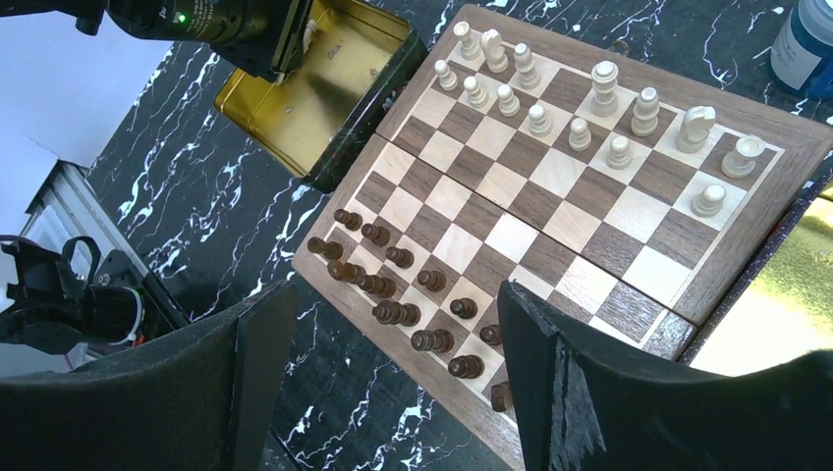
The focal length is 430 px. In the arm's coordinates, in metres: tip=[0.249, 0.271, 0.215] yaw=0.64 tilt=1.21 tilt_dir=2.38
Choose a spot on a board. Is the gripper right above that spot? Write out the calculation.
Board: at (504, 206)
Spot straight below the gripper: (506, 330)
Offset right in the image ≈ 0.007 m
Offset up in the image ≈ 0.091 m
Image right, in the arm's axes = (cos(yaw), sin(yaw)) = (cos(0.64), sin(0.64)) = (0.802, 0.597)
Image up, in the arm's axes = (-sin(yaw), cos(yaw)) = (-0.597, 0.802)
Move = offset right · image right + offset up · image up = 0.007 · (0.802, 0.597) + 0.091 · (-0.597, 0.802) = (-0.049, 0.077) m
Target = tip + move = (0.249, 0.271) + (-0.049, 0.077) = (0.200, 0.348) m
Length of the move = √((-0.049)² + 0.077²) = 0.091 m
Lined up (within 0.02 m)? 0.091 ≥ 0.02, so no
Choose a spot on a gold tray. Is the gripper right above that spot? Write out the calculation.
Gold tray: at (293, 113)
Spot straight below the gripper: (506, 330)
Offset right in the image ≈ -0.216 m
Offset up in the image ≈ 0.243 m
Image right, in the arm's axes = (cos(yaw), sin(yaw)) = (cos(0.64), sin(0.64)) = (0.802, 0.597)
Image up, in the arm's axes = (-sin(yaw), cos(yaw)) = (-0.597, 0.802)
Move = offset right · image right + offset up · image up = -0.216 · (0.802, 0.597) + 0.243 · (-0.597, 0.802) = (-0.318, 0.066) m
Target = tip + move = (0.249, 0.271) + (-0.318, 0.066) = (-0.069, 0.337) m
Length of the move = √((-0.318)² + 0.066²) = 0.325 m
Lined up (within 0.02 m)? 0.325 ≥ 0.02, so no
